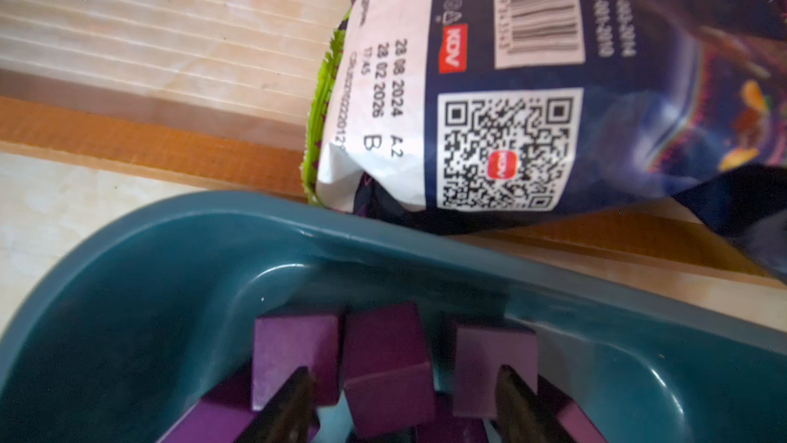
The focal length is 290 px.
(1) Are my finger tips less than 100 mm off from the teal storage bin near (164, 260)?
Solution: Yep.
(2) From the wrist cam's point of view, where is the snack bag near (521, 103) relative to the gripper's aim, horizontally and vertically in mm? No need to be exact. Answer in a sentence.
Solution: The end effector points straight at the snack bag after shifting 28 mm right and 80 mm up.
(3) How far is the blurred purple brick from where the fingertips are in mm? No need to be exact. Reply in plain English.
Solution: Straight-line range from the fingertips to the blurred purple brick: 11 mm.
(4) Robot, how far forward along the gripper's axis is the snack bag from your fingertips in mm? No need to be exact. Answer in a sentence.
Solution: The forward distance from the fingertips along the approach axis to the snack bag is 10 mm.
